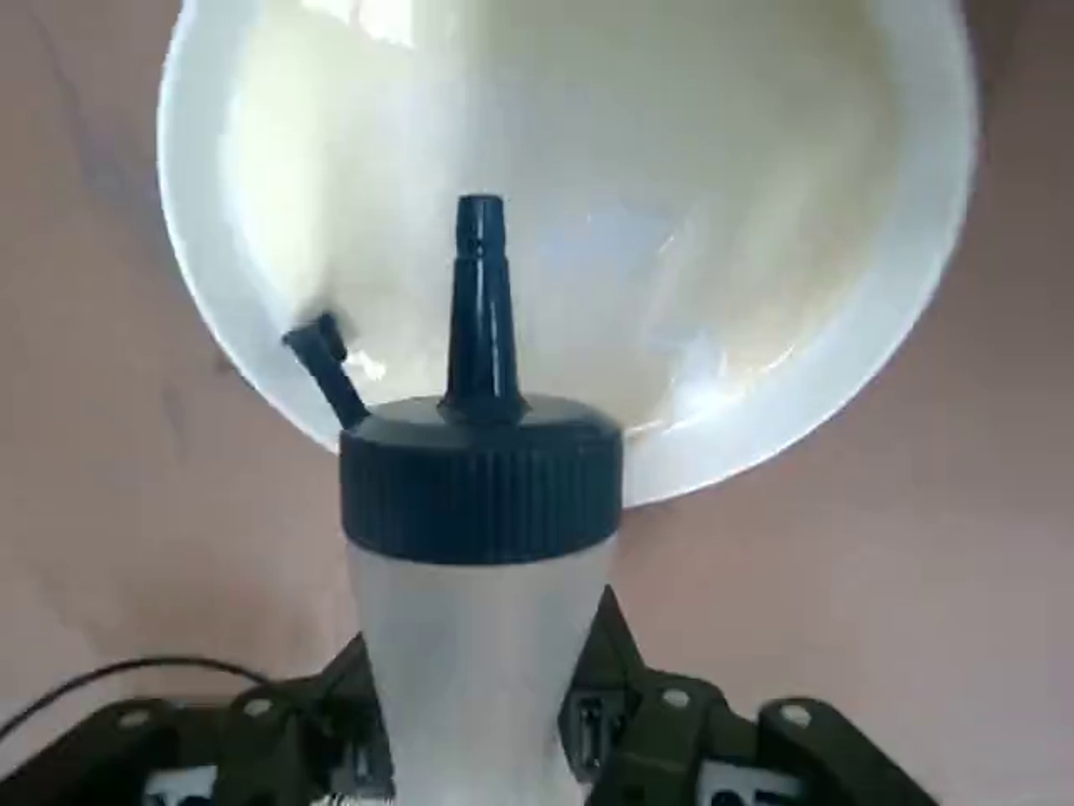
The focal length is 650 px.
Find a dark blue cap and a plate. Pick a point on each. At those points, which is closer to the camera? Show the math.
Dark blue cap: pixel (482, 481), depth ≈ 9.1 cm
Plate: pixel (754, 254), depth ≈ 17.0 cm
Compare the depths: 9.1 < 17.0
Closer to the camera: dark blue cap
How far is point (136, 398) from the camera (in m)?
0.215
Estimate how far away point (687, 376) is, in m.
0.199
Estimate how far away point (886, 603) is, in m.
0.310
